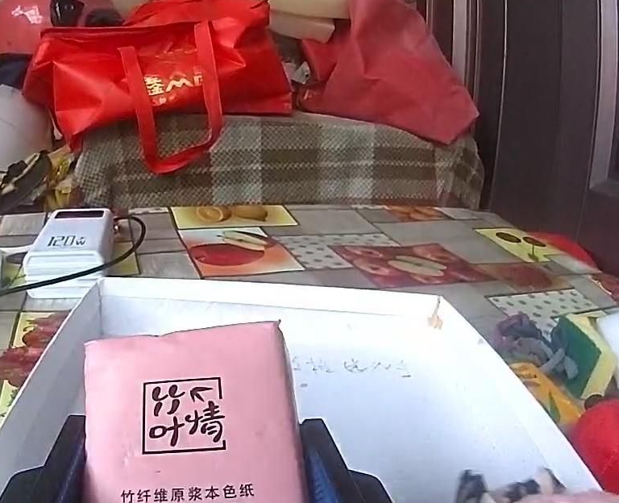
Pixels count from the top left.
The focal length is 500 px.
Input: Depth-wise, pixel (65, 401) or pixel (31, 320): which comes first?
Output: Pixel (65, 401).
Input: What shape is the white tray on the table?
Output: Rectangular, with low sides
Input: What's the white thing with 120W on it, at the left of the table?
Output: A charger or power adapter
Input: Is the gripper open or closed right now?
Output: The gripper is partly open, with its jaws on either side of a pink pack.
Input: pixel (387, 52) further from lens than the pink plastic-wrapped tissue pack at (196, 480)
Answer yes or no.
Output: Yes.
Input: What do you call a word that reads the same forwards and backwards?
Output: It's called a palindrome, like "level".
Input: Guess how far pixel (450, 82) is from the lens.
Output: Approximately 842 millimeters.
